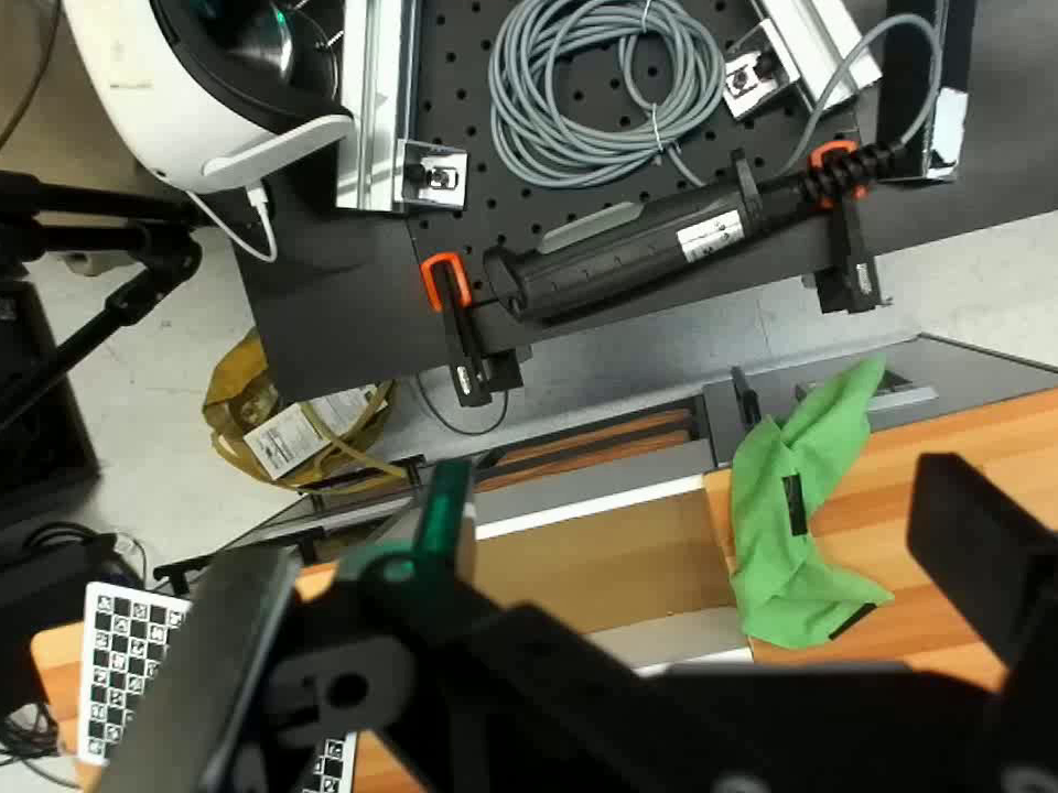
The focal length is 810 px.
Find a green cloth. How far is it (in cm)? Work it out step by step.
Pixel: (802, 596)
Opposite edges: (804, 400), (813, 644)
Span in pixels = sqrt((813 - 804)^2 + (644 - 400)^2) = 244 px
Real span: about 21.3 cm
Depth = focal length * real span / span in pixels = 810 * 21.3 / 244 = 70.7 cm
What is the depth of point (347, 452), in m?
1.131
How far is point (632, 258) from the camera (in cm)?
52.9
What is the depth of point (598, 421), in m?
1.248
